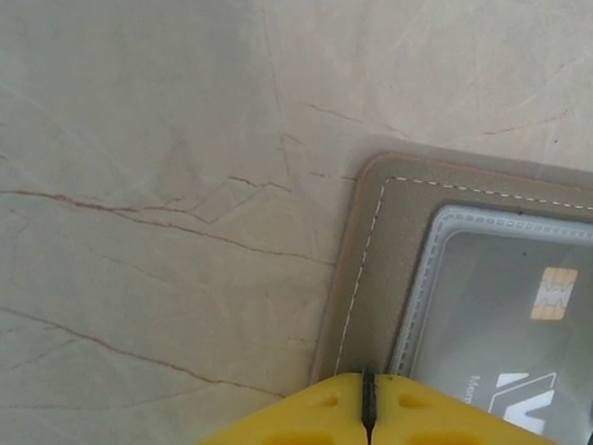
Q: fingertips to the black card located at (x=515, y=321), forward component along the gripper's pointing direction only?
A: about 0.5 inches
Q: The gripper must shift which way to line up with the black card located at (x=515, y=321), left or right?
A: right
